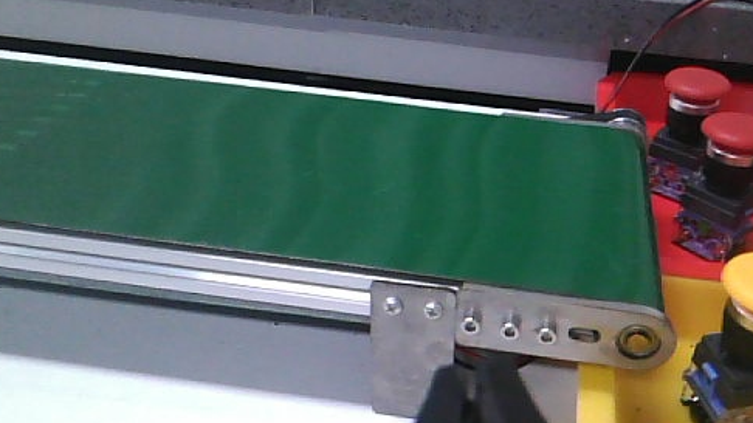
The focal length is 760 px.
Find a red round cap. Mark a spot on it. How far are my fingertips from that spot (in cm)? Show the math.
Where the fingertips would meet: pixel (482, 422), depth: about 11.7 cm
Red round cap: pixel (694, 84), depth: about 44.0 cm
Forward = object depth - fingertip depth = 44.0 - 11.7 = 32.3 cm
Right of the fingertips: about 12.5 cm
Down from the fingertips: about -10.8 cm
Distance = sqrt(forward^2 + right^2 + down^2) = sqrt(32.3^2 + 12.5^2 + (-10.8)^2) = 36.3 cm
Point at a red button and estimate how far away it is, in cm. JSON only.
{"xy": [736, 132], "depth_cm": 38.9}
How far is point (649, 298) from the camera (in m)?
0.28
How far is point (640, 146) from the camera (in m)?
0.39
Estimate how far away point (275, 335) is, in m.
0.32
